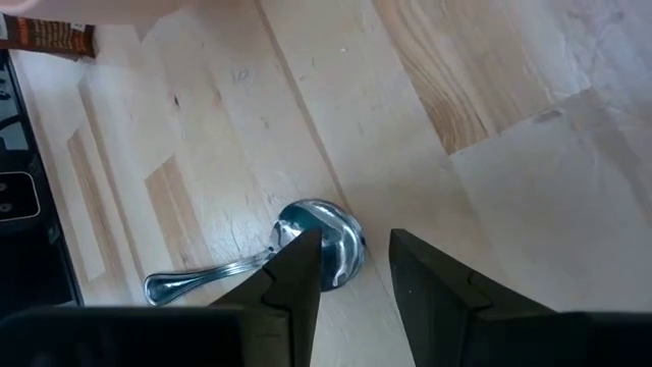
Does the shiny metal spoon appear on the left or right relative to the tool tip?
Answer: left
